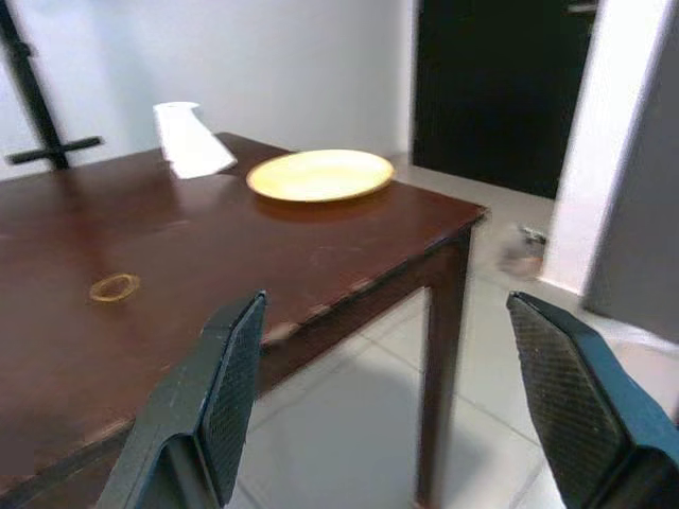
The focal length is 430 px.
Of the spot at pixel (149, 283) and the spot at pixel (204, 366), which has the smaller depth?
the spot at pixel (204, 366)
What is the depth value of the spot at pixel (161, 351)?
33.3 cm
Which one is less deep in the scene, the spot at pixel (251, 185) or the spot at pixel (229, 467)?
the spot at pixel (229, 467)
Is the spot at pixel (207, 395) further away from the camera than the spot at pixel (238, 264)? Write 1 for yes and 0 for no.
0
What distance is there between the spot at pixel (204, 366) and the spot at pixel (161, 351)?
28.5 cm
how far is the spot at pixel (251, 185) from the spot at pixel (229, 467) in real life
56.4 cm
